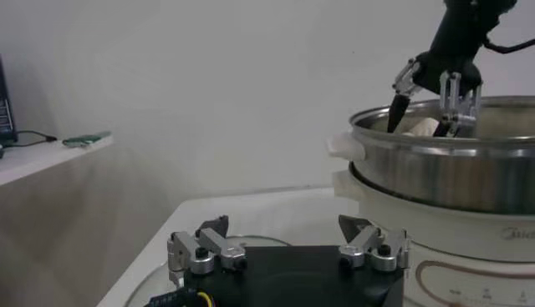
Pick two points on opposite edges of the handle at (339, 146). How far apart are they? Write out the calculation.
Actual size ≈ 4.7 cm
Endpoints: (327, 146), (363, 146)
Size in the image = 363 − 327 = 36 px
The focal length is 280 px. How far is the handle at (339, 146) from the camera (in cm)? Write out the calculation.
Distance = focal length × actual size / size in the image = 280 × 4.7 / 36 = 36.6 cm
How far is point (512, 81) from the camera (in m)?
0.62
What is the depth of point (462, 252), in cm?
27.6
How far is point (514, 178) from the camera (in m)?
0.23
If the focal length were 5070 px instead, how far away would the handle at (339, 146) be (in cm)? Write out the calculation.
Distance = focal length × actual size / size in the image = 5070 × 4.7 / 36 = 661.9 cm
